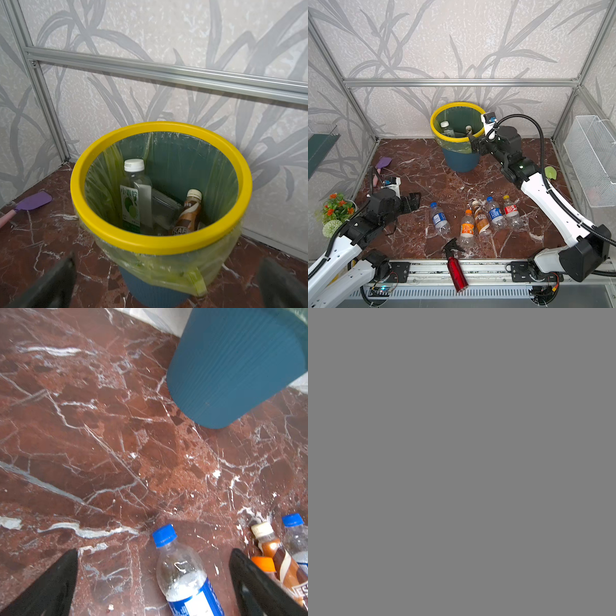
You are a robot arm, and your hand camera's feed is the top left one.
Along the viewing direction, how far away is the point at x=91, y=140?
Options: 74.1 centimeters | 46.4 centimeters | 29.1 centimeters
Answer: 74.1 centimeters
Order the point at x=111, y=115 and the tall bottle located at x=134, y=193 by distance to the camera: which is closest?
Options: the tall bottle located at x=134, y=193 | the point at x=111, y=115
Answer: the tall bottle located at x=134, y=193
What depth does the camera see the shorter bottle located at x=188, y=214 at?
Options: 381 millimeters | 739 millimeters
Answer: 381 millimeters
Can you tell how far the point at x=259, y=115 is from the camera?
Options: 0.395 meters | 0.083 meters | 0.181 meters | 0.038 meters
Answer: 0.395 meters
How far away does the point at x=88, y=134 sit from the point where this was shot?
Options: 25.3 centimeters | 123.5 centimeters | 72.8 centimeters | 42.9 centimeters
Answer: 72.8 centimeters
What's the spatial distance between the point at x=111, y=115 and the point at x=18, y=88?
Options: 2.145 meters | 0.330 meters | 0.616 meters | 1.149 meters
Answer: 0.330 meters
